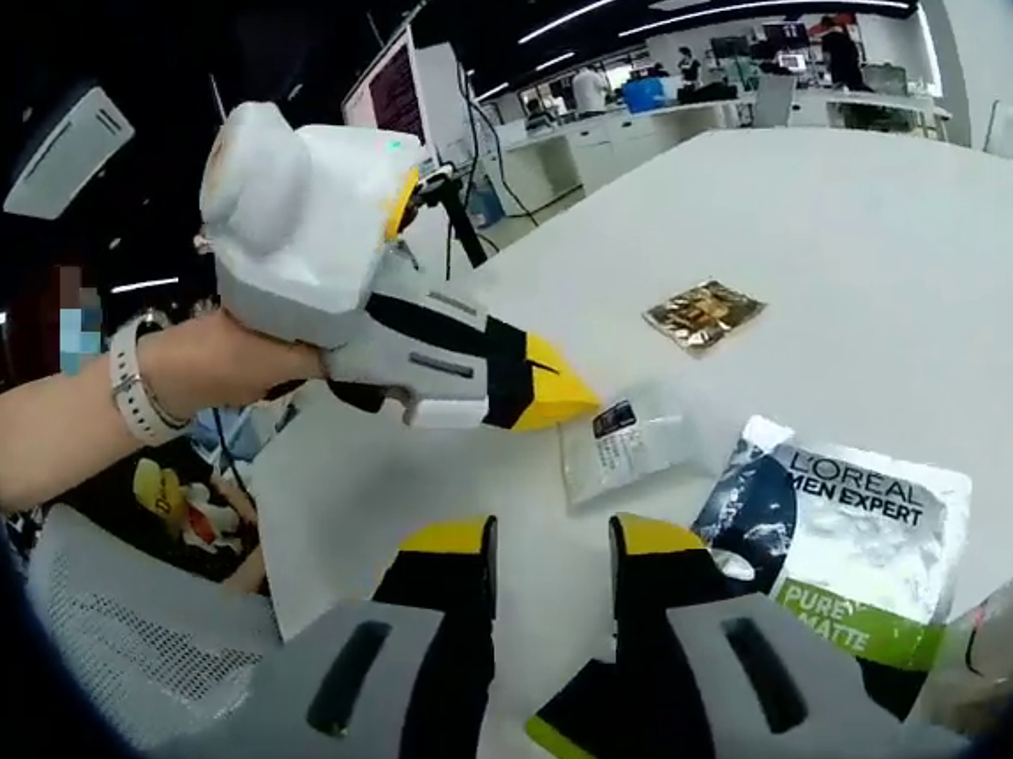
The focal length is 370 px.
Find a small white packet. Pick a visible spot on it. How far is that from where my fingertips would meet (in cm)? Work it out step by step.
Where the fingertips would meet: at (585, 504), depth ≈ 12.8 cm
Small white packet: at (643, 435), depth ≈ 17.2 cm
Forward = object depth − fingertip depth = 17.2 − 12.8 = 4.4 cm
Right of the fingertips ≈ 3.1 cm
Down from the fingertips ≈ -1.6 cm
Total distance = √(forward² + right² + down²) = √(4.4² + 3.1² + (-1.6)²) = 5.6 cm
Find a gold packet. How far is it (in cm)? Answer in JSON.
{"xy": [703, 315], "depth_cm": 22.7}
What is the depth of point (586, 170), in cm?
264.1
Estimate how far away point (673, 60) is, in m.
3.916
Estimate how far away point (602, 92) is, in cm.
333.6
